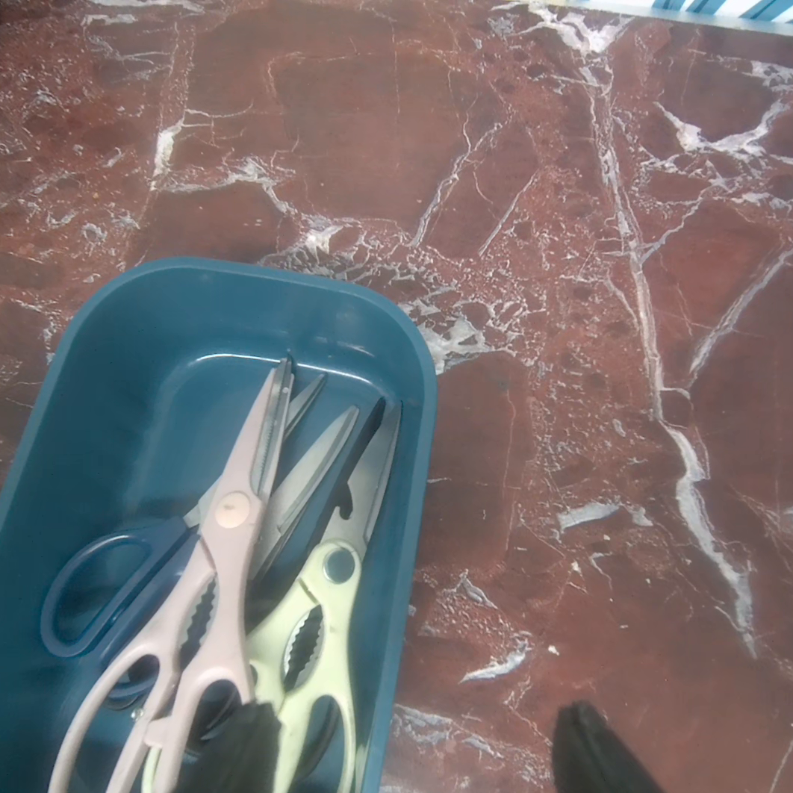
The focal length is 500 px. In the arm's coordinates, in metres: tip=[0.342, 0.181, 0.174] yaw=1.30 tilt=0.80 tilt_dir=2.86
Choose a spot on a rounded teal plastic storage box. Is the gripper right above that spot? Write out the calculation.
Rounded teal plastic storage box: pixel (173, 343)
Going straight down, the gripper lands at: (409, 670)
Error right in the image ≈ -0.128 m
Error up in the image ≈ 0.149 m
Image right, in the arm's axes = (cos(yaw), sin(yaw)) = (cos(1.30), sin(1.30)) = (0.267, 0.964)
Image up, in the arm's axes = (-sin(yaw), cos(yaw)) = (-0.964, 0.267)
Move = error right * image right + error up * image up = -0.128 * (0.267, 0.964) + 0.149 * (-0.964, 0.267) = (-0.178, -0.084) m
New position = tip + move = (0.342, 0.181) + (-0.178, -0.084) = (0.164, 0.097) m
Distance to move = sqrt((-0.178)^2 + (-0.084)^2) = 0.197 m
Lined up (within 0.02 m)? 0.197 >= 0.02, so no
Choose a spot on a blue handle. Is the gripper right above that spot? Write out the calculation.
Blue handle: pixel (163, 539)
Going straight down, the gripper lands at: (409, 670)
Error right in the image ≈ -0.116 m
Error up in the image ≈ 0.053 m
Image right, in the arm's axes = (cos(yaw), sin(yaw)) = (cos(1.30), sin(1.30)) = (0.267, 0.964)
Image up, in the arm's axes = (-sin(yaw), cos(yaw)) = (-0.964, 0.267)
Move = error right * image right + error up * image up = -0.116 * (0.267, 0.964) + 0.053 * (-0.964, 0.267) = (-0.082, -0.098) m
New position = tip + move = (0.342, 0.181) + (-0.082, -0.098) = (0.260, 0.083) m
Distance to move = sqrt((-0.082)^2 + (-0.098)^2) = 0.128 m
Lined up (within 0.02 m)? 0.128 >= 0.02, so no
